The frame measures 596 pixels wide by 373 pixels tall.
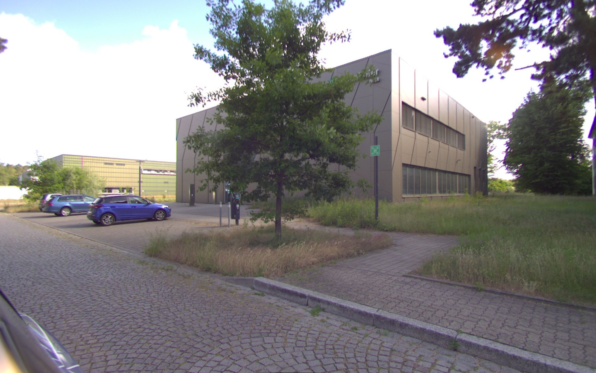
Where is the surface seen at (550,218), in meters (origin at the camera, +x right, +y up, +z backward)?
(10.76, -1.33, -12.95)

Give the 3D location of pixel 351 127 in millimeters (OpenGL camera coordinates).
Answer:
(1371, 1329, -7336)

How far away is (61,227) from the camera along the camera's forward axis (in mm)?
15414

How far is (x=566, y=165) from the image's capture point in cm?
3934

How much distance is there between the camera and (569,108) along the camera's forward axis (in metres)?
38.2

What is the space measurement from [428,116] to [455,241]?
728 inches

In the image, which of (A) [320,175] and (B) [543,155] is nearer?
(A) [320,175]

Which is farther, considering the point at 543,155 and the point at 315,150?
the point at 543,155

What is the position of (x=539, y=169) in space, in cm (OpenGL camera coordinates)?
(3085, 192, -3875)

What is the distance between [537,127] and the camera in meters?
40.3

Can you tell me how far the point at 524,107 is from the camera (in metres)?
43.0

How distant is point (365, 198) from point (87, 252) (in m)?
14.1

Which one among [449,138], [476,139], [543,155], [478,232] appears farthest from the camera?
[543,155]

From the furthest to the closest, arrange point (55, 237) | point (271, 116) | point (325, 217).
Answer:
point (325, 217) → point (55, 237) → point (271, 116)

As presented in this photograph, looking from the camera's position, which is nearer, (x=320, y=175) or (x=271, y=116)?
(x=271, y=116)

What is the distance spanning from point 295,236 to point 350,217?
464 centimetres

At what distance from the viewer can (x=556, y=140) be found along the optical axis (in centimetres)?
3943

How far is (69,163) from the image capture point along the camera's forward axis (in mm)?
74236

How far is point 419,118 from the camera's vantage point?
23.1 metres

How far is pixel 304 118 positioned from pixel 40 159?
32423 mm

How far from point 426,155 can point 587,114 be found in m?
33.0

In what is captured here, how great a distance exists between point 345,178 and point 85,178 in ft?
248

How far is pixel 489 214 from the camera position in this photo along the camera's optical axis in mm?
14506
